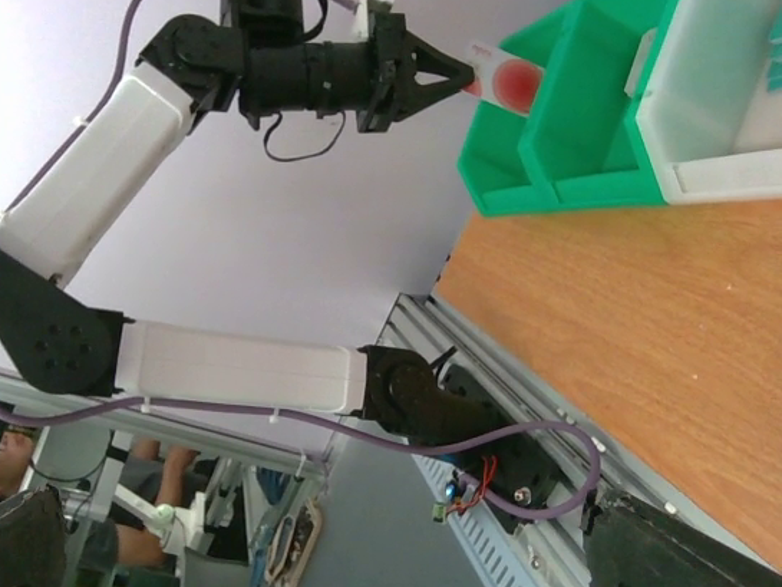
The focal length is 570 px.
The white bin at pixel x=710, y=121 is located 418 millimetres from the end effector's fingertips.
